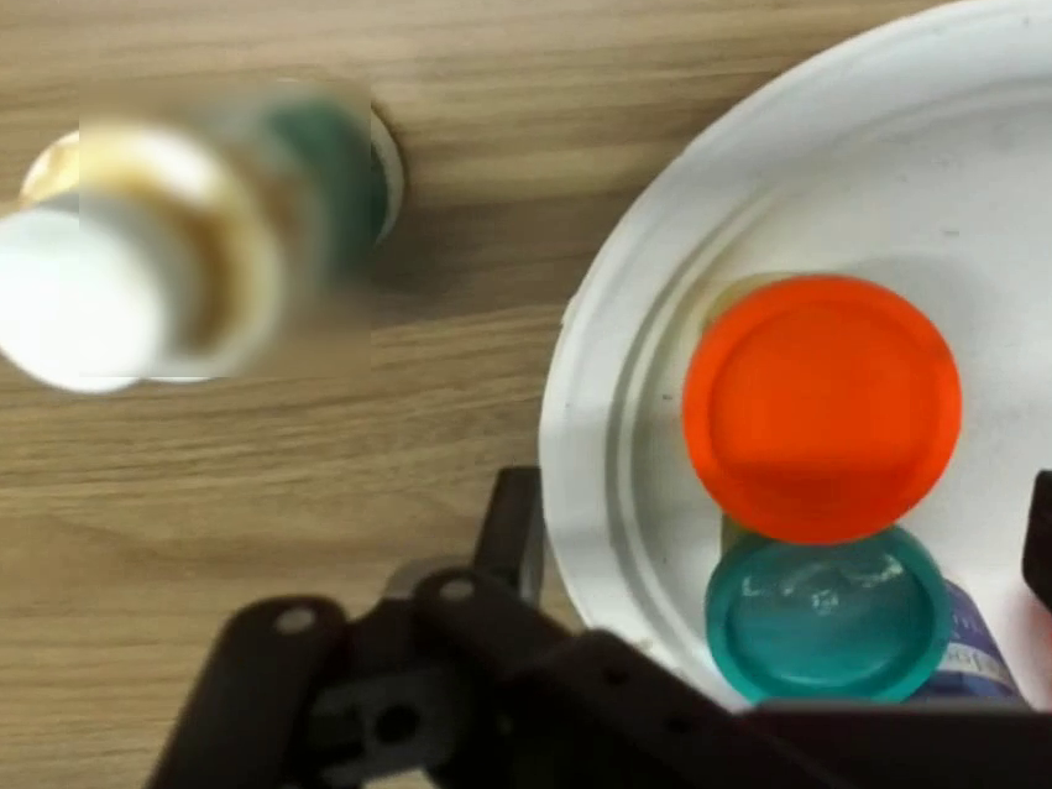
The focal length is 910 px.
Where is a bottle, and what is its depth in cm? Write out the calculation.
Pixel: (209, 210)
Edge pixels: (162, 113), (215, 376)
Apparent span = √((215 − 162)² + (376 − 113)²) = 268 px
True span ≈ 4.1 cm
Distance from the camera = focal length × true span ÷ apparent span = 910 × 4.1 ÷ 268 = 13.9 cm
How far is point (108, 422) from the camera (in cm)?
24.1
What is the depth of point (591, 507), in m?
0.222
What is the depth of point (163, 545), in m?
0.257
